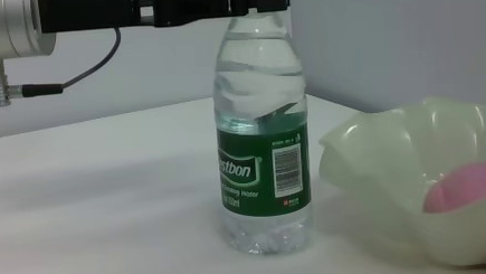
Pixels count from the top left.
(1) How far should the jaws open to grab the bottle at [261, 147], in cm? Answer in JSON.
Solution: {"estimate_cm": 5.7}
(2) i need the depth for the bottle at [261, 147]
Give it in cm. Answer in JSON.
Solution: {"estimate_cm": 41.5}
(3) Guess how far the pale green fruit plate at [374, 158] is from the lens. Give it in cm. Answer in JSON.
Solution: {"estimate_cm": 50.2}
